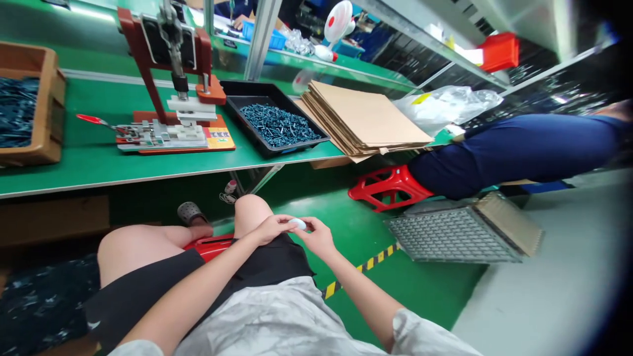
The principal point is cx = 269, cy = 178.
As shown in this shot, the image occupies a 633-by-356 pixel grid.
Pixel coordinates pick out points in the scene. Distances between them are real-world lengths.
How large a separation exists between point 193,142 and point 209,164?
7.7 cm

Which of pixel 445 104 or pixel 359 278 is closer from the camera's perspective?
pixel 359 278

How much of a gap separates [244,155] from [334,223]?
49.96 inches

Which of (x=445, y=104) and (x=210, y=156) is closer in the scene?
(x=210, y=156)

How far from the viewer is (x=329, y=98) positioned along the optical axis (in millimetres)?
627

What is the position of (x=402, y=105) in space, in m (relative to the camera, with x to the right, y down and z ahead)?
(0.779, -0.567, 0.907)

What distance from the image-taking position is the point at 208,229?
0.854 meters

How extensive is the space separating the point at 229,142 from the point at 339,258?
0.456 metres

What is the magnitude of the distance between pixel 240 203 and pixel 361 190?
1303mm

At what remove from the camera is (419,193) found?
1207mm

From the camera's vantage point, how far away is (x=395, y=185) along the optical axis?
1270mm

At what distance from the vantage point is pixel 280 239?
48.2 centimetres

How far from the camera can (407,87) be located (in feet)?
5.324

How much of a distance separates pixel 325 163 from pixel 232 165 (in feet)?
3.818

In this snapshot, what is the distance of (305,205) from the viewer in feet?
4.562

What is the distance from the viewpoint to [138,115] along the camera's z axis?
361 mm

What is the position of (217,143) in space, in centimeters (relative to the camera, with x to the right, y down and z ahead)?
(-13.4, -11.5, 39.0)

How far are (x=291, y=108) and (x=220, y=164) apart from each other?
0.397 metres

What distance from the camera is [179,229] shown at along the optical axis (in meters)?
0.605

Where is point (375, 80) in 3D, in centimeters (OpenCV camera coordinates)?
(94.1, -115.6, 137.2)
